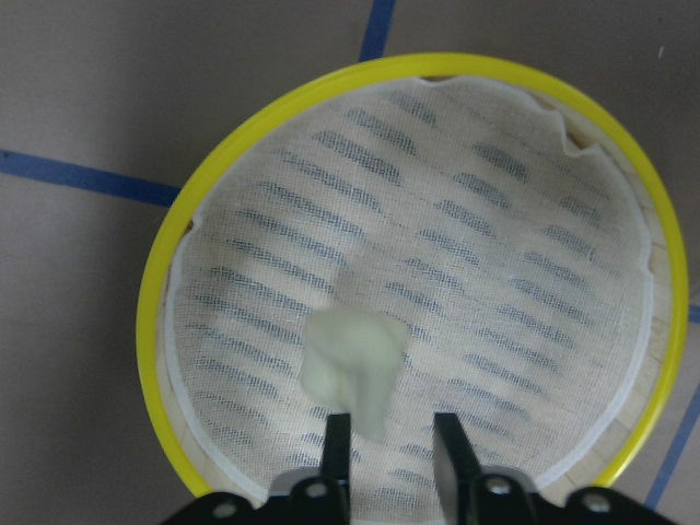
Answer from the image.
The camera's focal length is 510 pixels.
**Question:** How far is pixel (176,98) from where the picture was taken in millimeters?
**Answer:** 218

**Question:** What distance is pixel (626,151) from the camera at in millimeters?
**Answer:** 204

**Question:** Camera-to-pixel (62,133) range in millimeters?
**Answer:** 215

**Question:** Quick one: depth of pixel (345,440) in millimeters?
**Answer:** 140

**Question:** How far does pixel (85,330) lie from the point of view of this shot in millimeters?
**Answer:** 239

**Question:** Depth reading at pixel (623,314) in millimeters?
**Answer:** 232

**Question:** Checking: how far is pixel (132,25) from my camera right now in millimeters?
**Answer:** 208

